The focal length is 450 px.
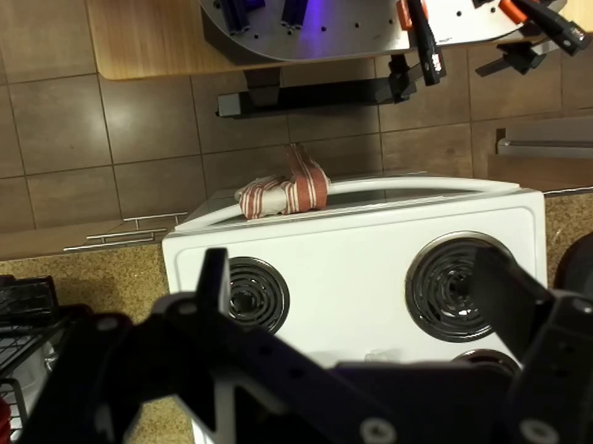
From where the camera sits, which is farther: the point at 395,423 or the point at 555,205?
the point at 555,205

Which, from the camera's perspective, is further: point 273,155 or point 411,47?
point 273,155

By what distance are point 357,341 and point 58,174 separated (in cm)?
152.0

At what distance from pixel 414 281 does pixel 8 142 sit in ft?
5.767

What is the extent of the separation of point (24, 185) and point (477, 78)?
1.947 m

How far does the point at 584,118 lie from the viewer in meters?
1.404

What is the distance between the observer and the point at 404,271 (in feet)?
3.151

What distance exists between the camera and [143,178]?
189.5 centimetres

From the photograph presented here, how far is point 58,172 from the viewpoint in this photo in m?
1.869

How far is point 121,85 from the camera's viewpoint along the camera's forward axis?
1.825 metres

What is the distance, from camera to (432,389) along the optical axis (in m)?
0.092

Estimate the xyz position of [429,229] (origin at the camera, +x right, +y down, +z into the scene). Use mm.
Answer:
(272, 15, 951)

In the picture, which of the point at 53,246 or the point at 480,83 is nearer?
the point at 53,246

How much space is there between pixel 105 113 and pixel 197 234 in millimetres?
1181

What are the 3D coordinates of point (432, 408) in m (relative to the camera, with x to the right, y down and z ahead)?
(0.025, 0.035, 0.086)

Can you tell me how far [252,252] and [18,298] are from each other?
18.44 inches

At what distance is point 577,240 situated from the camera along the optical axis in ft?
3.334

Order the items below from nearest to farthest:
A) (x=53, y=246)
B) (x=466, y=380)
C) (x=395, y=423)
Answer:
(x=395, y=423) < (x=466, y=380) < (x=53, y=246)

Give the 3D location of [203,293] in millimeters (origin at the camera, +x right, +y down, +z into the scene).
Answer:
(-26, 20, 124)

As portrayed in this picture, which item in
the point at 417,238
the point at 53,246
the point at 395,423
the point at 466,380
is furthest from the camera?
the point at 53,246

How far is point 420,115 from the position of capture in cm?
192.5

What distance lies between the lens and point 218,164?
1.905m

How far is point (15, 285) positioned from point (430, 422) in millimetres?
965
